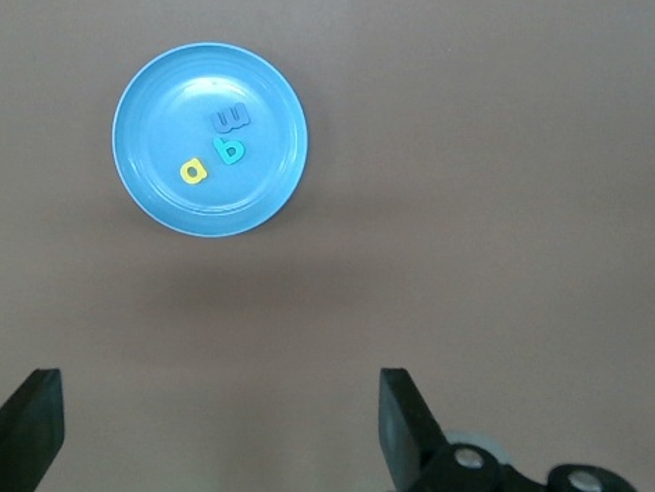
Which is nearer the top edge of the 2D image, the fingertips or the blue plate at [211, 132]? the blue plate at [211, 132]
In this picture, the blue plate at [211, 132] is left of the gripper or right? left
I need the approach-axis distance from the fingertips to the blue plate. ~40.4 cm
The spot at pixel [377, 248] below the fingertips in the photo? no
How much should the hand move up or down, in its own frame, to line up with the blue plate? 7.3 cm up
